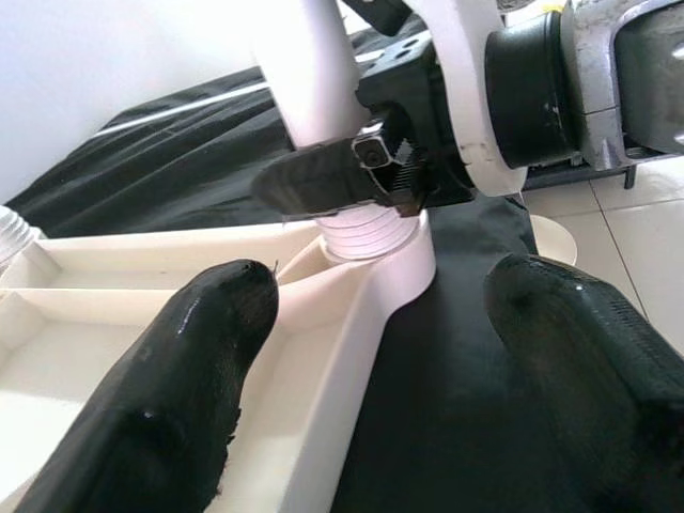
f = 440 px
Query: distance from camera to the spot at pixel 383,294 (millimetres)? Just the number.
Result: 222
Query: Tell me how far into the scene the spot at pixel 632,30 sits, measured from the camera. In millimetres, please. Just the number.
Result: 97
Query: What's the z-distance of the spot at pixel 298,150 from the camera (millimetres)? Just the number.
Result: 178
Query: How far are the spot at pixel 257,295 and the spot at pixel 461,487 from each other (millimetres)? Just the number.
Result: 122
